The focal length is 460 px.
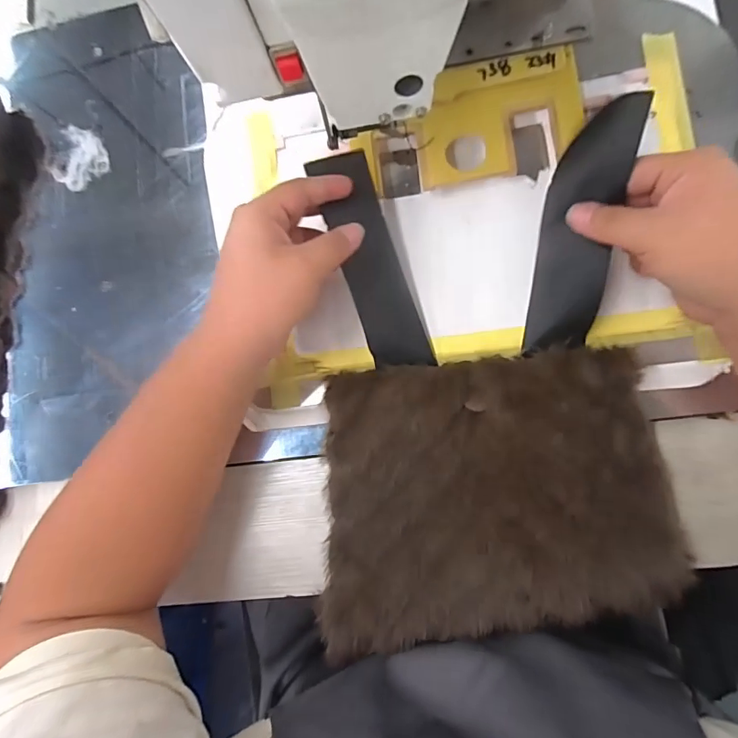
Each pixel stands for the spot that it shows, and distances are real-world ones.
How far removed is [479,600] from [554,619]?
0.051 m

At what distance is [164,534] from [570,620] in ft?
0.970

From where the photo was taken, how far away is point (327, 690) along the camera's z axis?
0.304 m

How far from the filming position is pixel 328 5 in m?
0.224

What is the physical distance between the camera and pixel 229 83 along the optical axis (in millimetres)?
270

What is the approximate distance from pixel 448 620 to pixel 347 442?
0.146m

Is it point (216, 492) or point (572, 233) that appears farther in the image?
point (216, 492)

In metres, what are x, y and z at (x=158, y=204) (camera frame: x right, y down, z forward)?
(-0.195, -0.150, 0.429)

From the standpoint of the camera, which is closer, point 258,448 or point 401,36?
point 401,36

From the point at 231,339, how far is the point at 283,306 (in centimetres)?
3.9

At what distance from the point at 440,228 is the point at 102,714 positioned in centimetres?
39.4

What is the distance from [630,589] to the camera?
29.6cm

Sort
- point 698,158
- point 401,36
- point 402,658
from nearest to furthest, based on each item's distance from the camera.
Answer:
point 401,36, point 698,158, point 402,658

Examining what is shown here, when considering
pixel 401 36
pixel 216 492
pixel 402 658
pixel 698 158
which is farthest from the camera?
pixel 216 492

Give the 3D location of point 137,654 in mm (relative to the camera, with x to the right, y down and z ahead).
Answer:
(-146, 181, 279)

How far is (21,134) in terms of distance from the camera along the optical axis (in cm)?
44.8

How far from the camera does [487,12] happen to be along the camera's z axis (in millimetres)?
382

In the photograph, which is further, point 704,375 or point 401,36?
point 704,375

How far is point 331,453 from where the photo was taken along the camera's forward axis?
1.191ft

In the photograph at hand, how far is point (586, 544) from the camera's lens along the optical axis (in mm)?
307

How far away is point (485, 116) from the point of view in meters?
0.371

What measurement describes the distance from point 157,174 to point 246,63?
217 mm

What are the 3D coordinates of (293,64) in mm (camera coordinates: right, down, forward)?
(-43, -171, 265)
